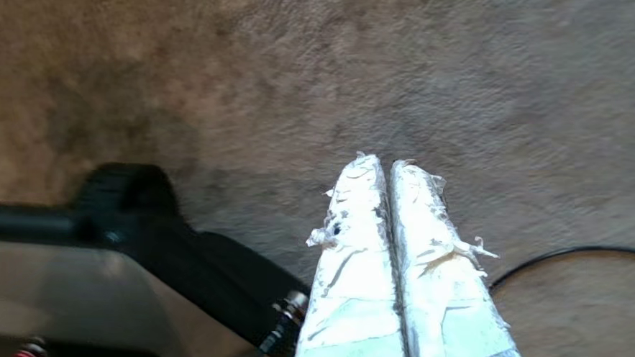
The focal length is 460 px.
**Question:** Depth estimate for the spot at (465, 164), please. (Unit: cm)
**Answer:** Roughly 54.5 centimeters.

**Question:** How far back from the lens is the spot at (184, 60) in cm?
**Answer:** Roughly 56.8 centimeters.

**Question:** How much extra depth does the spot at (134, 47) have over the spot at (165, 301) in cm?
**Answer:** Roughly 18.2 centimeters.

